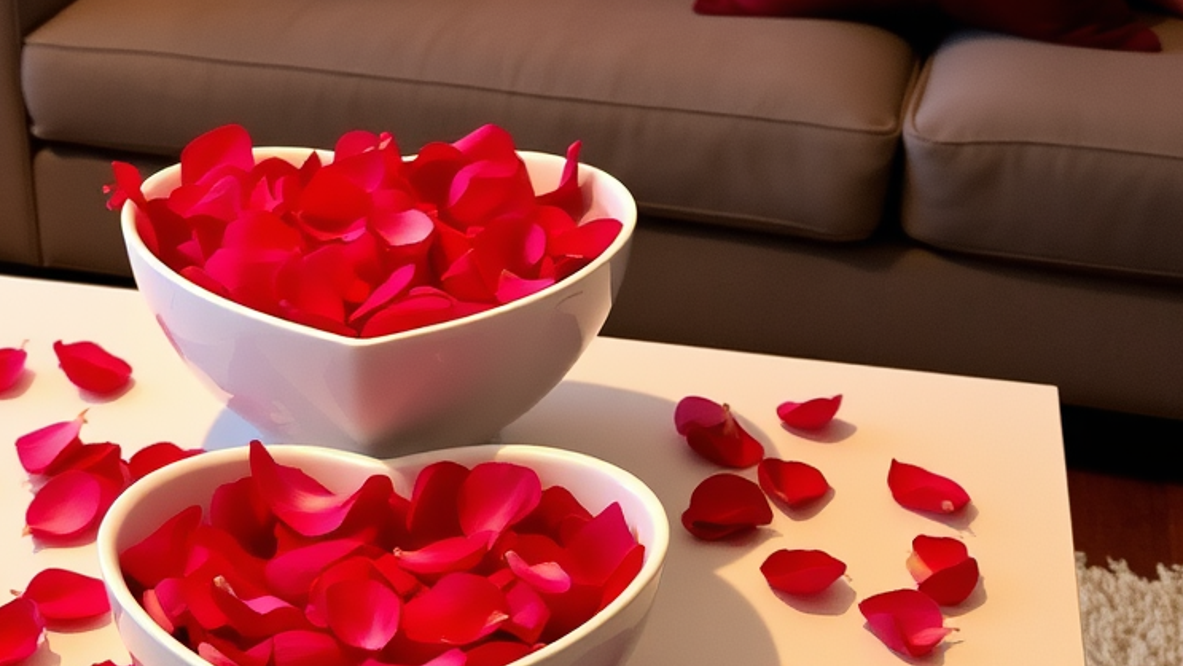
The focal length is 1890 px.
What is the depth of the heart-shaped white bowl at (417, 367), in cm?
112.1
